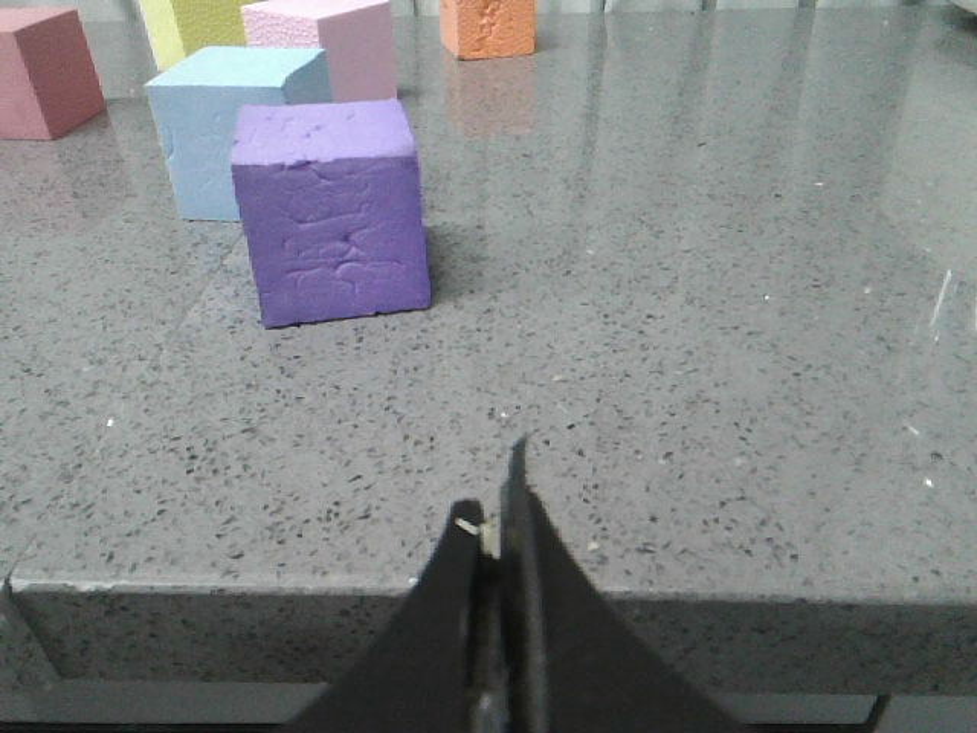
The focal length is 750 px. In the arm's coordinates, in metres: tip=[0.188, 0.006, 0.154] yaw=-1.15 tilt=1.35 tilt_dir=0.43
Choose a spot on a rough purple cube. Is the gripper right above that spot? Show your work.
Rough purple cube: pixel (332, 211)
Spot straight below the gripper: below the picture
Gap right in the picture ≈ -0.054 m
Gap up in the picture ≈ 0.149 m
Picture right, in the arm's axes = (cos(yaw), sin(yaw)) = (cos(-1.15), sin(-1.15)) = (0.408, -0.913)
Picture up, in the arm's axes = (-sin(yaw), cos(yaw)) = (0.913, 0.408)
Move = gap right × picture right + gap up × picture up = -0.054 × (0.408, -0.913) + 0.149 × (0.913, 0.408) = (0.114, 0.110) m
Goal = tip + move = (0.188, 0.006) + (0.114, 0.110) = (0.302, 0.116) m
Length of the move = √(0.114² + 0.110²) = 0.158 m
Lined up (within 0.02 m)? 0.158 ≥ 0.02, so no
